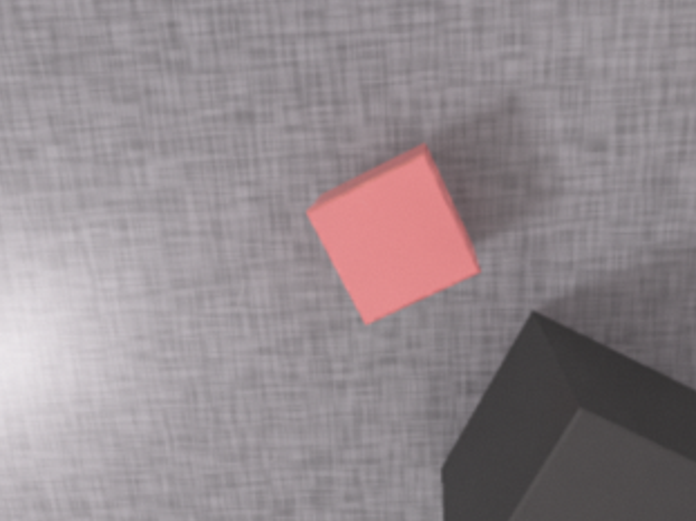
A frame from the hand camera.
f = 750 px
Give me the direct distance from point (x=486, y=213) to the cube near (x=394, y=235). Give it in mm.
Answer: 44
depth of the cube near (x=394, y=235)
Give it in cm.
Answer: 19.7
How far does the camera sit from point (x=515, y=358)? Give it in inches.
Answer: 8.8
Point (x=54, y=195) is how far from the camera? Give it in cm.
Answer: 24.0
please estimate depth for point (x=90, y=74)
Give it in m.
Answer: 0.231
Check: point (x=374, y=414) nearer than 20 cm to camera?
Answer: No.
